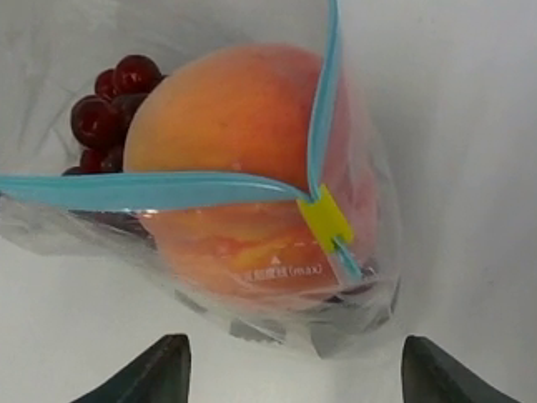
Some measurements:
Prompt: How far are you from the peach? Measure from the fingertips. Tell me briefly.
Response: The distance from the fingertips to the peach is 64 mm.

